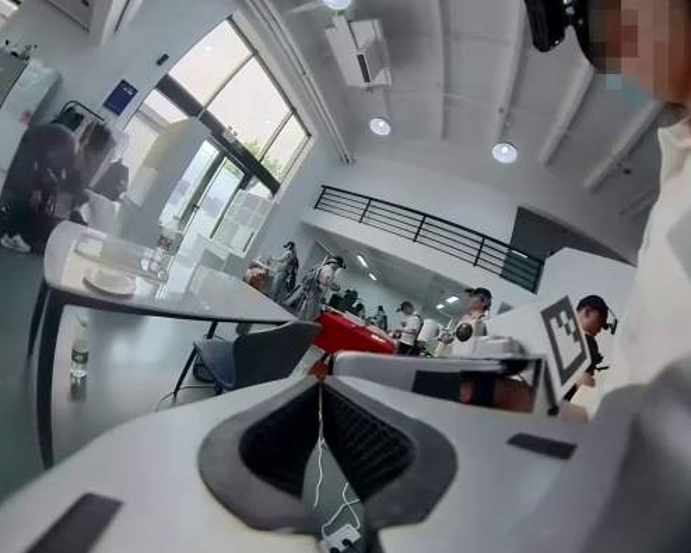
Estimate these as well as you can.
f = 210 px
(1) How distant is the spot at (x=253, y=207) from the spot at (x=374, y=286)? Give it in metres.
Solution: 5.16
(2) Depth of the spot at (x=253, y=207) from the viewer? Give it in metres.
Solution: 3.50
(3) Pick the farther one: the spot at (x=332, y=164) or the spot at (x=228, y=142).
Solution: spot at (x=332, y=164)
